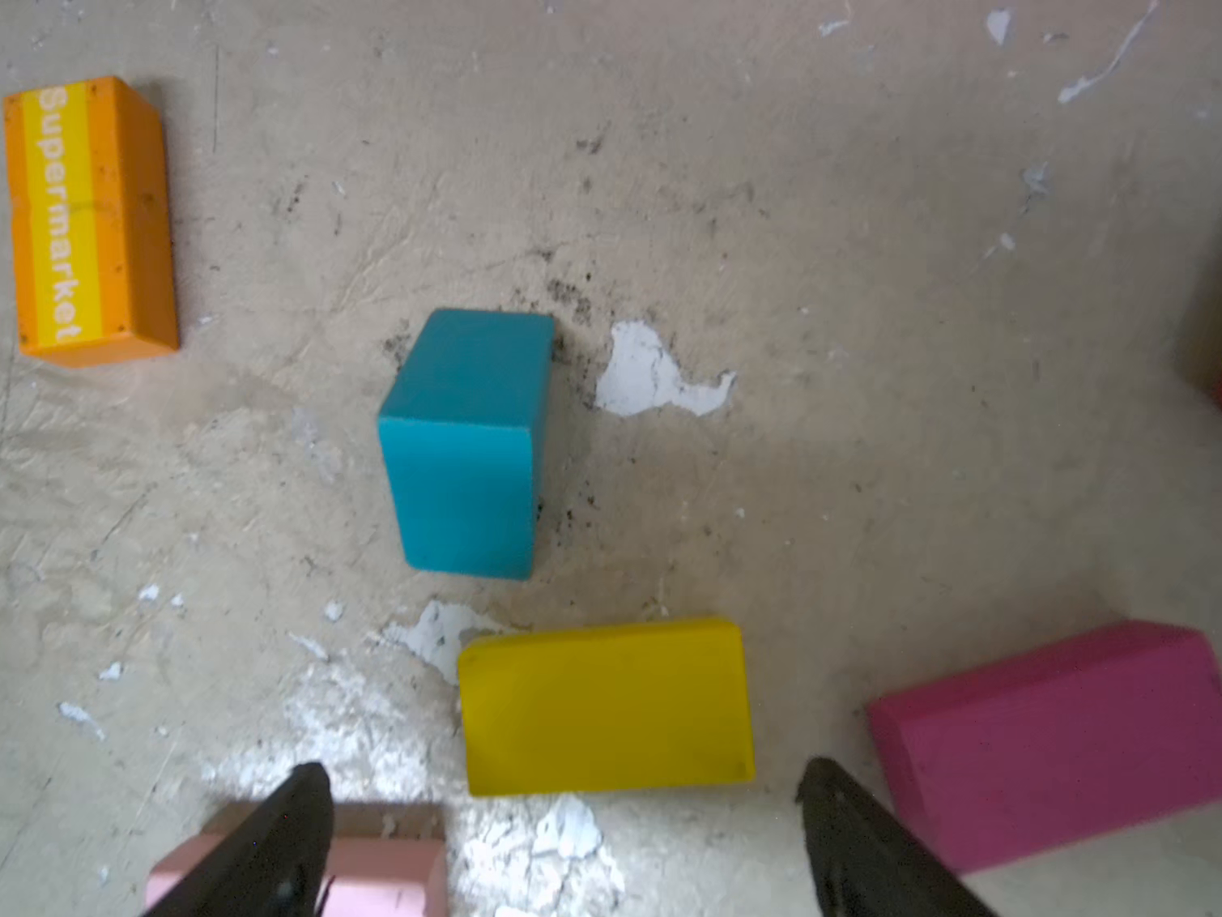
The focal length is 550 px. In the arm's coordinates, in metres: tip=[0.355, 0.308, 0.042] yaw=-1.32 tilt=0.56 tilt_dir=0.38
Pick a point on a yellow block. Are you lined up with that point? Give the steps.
Yellow block: pixel (598, 706)
Spot straight below the gripper: (561, 759)
Gap right in the image ≈ 0.007 m
Gap up in the image ≈ 0.011 m
Image right, in the arm's axes = (cos(yaw), sin(yaw)) = (cos(-1.32), sin(-1.32)) = (0.248, -0.969)
Image up, in the arm's axes = (-sin(yaw), cos(yaw)) = (0.969, 0.248)
Move = gap right * image right + gap up * image up = 0.007 * (0.248, -0.969) + 0.011 * (0.969, 0.248) = (0.012, -0.004) m
Goal = tip + move = (0.355, 0.308) + (0.012, -0.004) = (0.367, 0.304) m
Length of the move = sqrt(0.012^2 + (-0.004)^2) = 0.013 m
Lined up (within 0.02 m)? 0.013 < 0.02, so yes
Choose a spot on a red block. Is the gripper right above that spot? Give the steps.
Red block: pixel (1084, 737)
Spot straight below the gripper: (561, 759)
Gap right in the image ≈ 0.099 m
Gap up in the image ≈ 0.007 m
Image right, in the arm's axes = (cos(yaw), sin(yaw)) = (cos(-1.32), sin(-1.32)) = (0.248, -0.969)
Image up, in the arm's axes = (-sin(yaw), cos(yaw)) = (0.969, 0.248)
Move = gap right * image right + gap up * image up = 0.099 * (0.248, -0.969) + 0.007 * (0.969, 0.248) = (0.031, -0.094) m
Goal = tip + move = (0.355, 0.308) + (0.031, -0.094) = (0.386, 0.214) m
Length of the move = sqrt(0.031^2 + (-0.094)^2) = 0.099 m
Lined up (within 0.02 m)? 0.099 >= 0.02, so no
